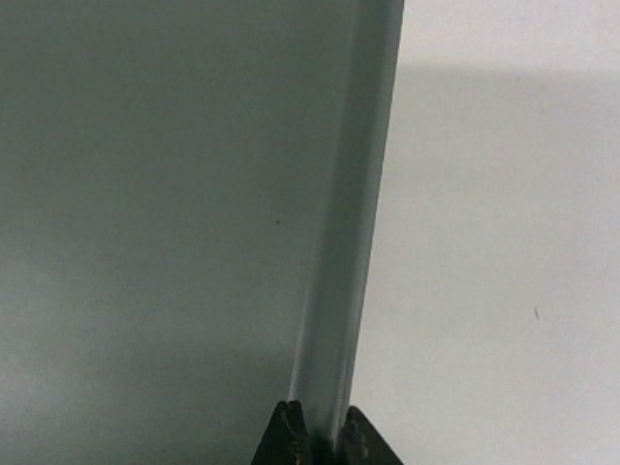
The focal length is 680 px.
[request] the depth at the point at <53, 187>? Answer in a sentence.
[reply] I'd estimate 125mm.
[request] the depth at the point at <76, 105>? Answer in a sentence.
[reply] I'd estimate 132mm.
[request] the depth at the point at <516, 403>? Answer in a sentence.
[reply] I'd estimate 253mm.
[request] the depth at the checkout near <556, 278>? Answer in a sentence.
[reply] I'd estimate 278mm.
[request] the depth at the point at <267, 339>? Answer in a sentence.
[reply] I'd estimate 113mm.
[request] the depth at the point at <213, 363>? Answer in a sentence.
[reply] I'd estimate 112mm.
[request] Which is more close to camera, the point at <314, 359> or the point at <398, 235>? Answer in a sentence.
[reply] Pretty sure it's the point at <314, 359>.
